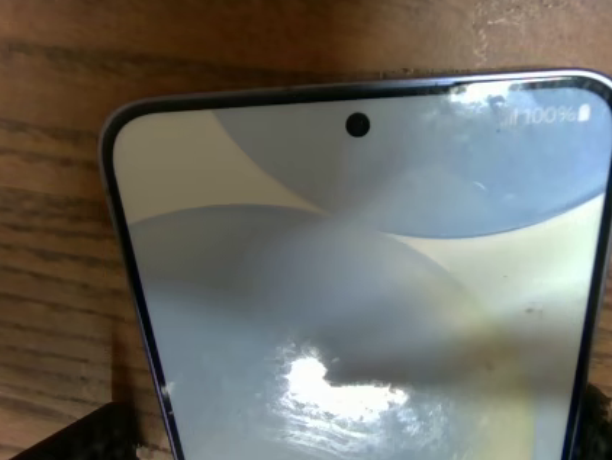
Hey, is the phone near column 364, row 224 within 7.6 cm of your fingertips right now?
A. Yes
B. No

A

